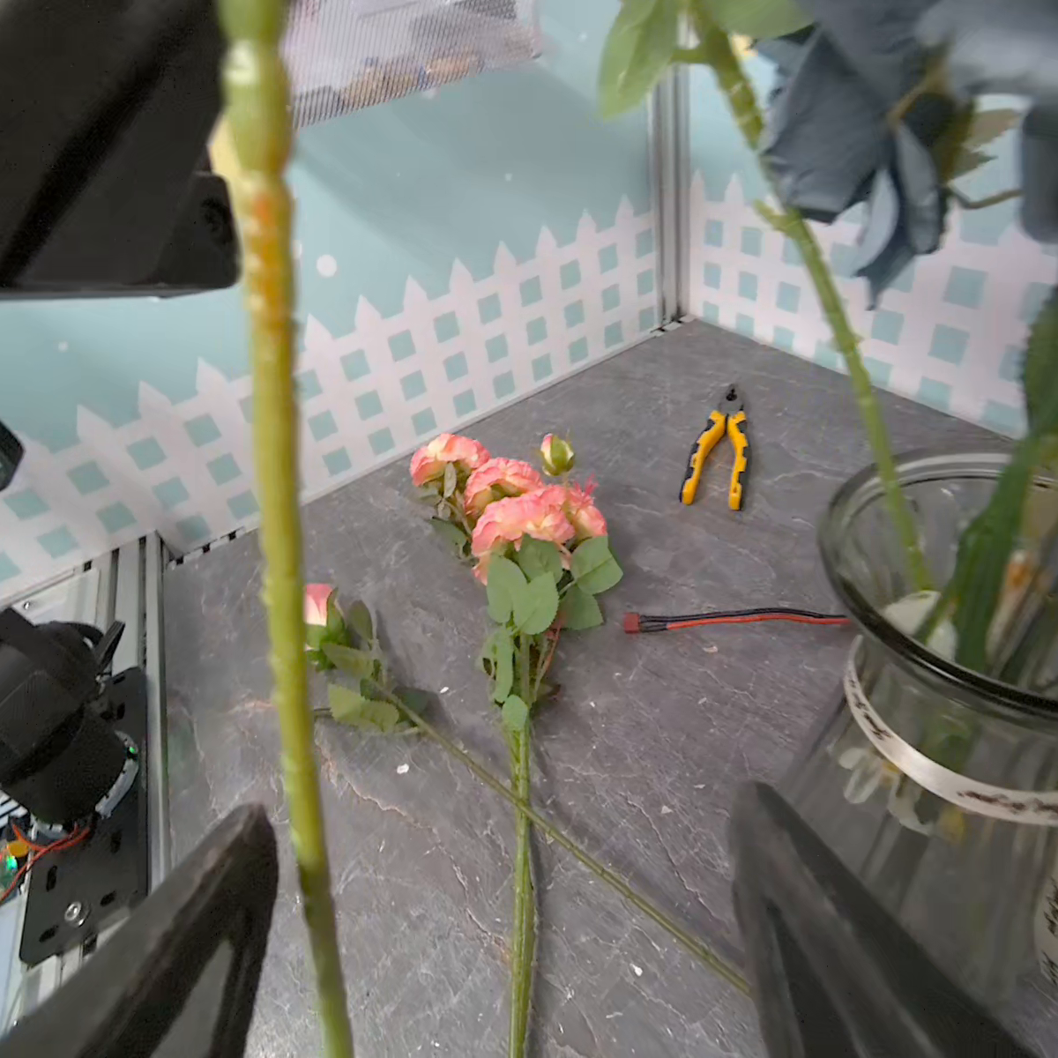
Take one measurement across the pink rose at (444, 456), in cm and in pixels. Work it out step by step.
Actual size ≈ 6.7 cm
Opposite edges: (411, 465), (481, 446)
Size in pixels = √((481 − 411)² + (465 − 446)²) = 73 px
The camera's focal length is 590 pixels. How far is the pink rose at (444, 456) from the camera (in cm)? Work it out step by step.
Depth = focal length × actual size / size in pixels = 590 × 6.7 / 73 = 54.2 cm
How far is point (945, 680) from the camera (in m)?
0.159
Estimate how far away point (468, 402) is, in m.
0.790
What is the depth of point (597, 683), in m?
0.413
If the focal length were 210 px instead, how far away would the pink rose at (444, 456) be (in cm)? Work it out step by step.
Depth = focal length × actual size / size in pixels = 210 × 6.7 / 73 = 19.3 cm
